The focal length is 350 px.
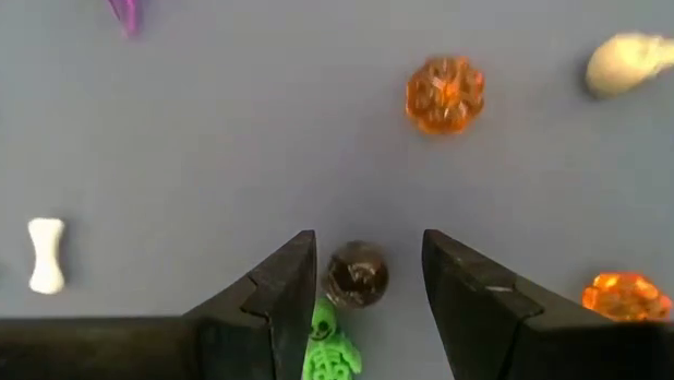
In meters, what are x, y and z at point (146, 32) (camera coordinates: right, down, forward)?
(-0.063, -0.052, 0.117)

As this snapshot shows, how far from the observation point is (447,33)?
0.11 meters

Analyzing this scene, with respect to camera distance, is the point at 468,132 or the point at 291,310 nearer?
the point at 291,310

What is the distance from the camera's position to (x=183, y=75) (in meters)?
0.12

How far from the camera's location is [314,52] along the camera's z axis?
115 millimetres

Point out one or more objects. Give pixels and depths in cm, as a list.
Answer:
- orange pumpkin (445, 93): 10.6 cm
- dark round trinket (356, 274): 10.2 cm
- green skeleton (332, 355): 11.0 cm
- white bone (46, 254): 12.0 cm

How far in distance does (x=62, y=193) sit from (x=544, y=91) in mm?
165

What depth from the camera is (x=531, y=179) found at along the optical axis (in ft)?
0.38

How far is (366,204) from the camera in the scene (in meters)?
0.12

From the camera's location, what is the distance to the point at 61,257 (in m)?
0.12

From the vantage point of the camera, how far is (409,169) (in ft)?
0.38

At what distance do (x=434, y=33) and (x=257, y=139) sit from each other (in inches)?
2.62

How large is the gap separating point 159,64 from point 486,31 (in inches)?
4.23

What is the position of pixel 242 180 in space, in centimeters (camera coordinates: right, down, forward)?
(-3.1, -0.3, 11.8)

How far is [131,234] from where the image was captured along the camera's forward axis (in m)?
0.12

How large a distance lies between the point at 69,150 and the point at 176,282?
5.8cm
